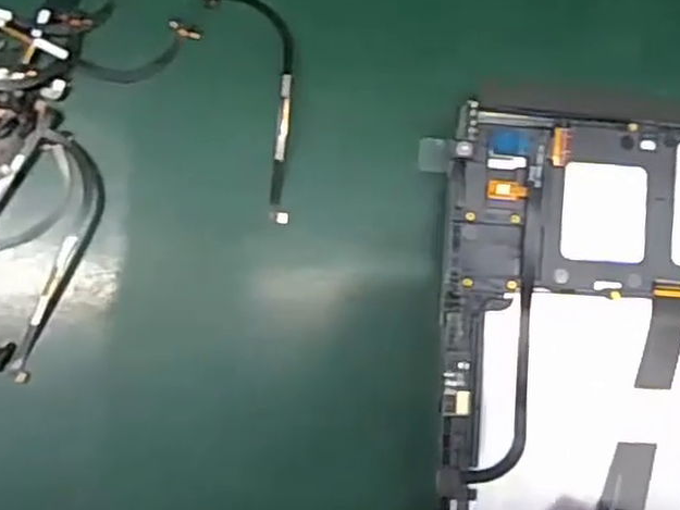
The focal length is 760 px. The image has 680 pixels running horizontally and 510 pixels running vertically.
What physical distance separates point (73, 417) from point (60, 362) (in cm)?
1.9

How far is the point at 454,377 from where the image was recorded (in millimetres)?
243

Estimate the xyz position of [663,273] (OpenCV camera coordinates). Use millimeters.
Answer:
(109, 6, 243)

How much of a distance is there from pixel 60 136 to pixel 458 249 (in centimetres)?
13.9

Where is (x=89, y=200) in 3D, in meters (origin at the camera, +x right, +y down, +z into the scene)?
(-0.082, -0.017, 0.279)

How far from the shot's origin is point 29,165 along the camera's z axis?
27.9 cm

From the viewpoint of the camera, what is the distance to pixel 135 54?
282mm

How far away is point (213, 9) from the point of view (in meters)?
0.281

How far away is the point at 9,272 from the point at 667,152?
224mm

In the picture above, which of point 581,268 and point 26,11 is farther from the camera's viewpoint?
point 26,11

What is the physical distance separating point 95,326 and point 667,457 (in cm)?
19.9

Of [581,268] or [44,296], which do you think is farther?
[44,296]

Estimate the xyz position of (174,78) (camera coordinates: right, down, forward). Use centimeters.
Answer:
(-5.4, -6.0, 28.1)

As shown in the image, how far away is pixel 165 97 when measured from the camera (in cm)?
28.1

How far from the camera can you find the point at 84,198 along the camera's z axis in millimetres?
279

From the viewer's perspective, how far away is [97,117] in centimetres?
28.1

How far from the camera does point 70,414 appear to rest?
10.79 inches

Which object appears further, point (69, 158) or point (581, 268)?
point (69, 158)

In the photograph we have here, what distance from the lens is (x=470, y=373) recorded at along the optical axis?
243mm

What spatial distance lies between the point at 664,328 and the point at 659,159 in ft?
0.190

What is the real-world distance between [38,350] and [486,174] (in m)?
0.160
